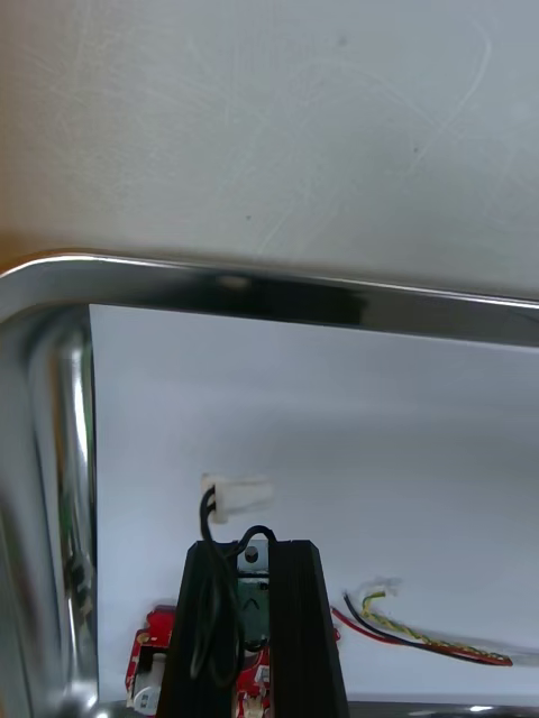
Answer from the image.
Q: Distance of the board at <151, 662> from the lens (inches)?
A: Looks like 7.1in.
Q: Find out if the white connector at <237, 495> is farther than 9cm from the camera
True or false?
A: True
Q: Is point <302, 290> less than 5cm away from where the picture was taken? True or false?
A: False
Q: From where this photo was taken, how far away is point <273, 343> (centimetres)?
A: About 13.7cm.
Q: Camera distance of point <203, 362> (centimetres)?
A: Roughly 13.8cm.
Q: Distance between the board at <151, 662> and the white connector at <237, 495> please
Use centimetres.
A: Around 8.6cm, point to point.
